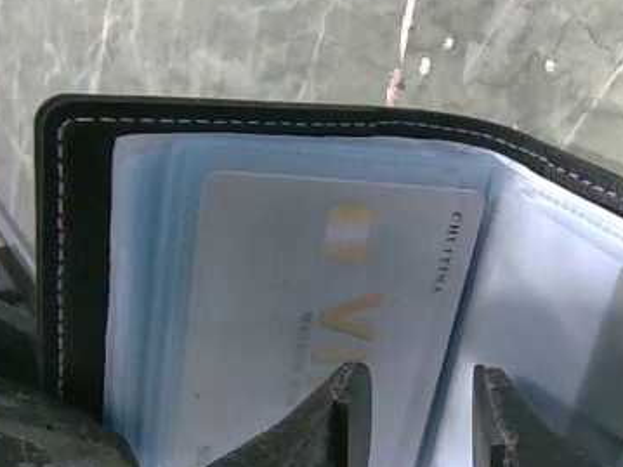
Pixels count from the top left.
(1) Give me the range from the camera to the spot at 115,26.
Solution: Roughly 0.321 m.
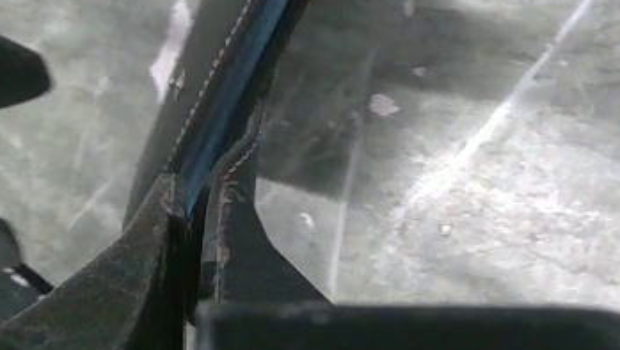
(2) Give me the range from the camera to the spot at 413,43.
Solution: Roughly 0.212 m.
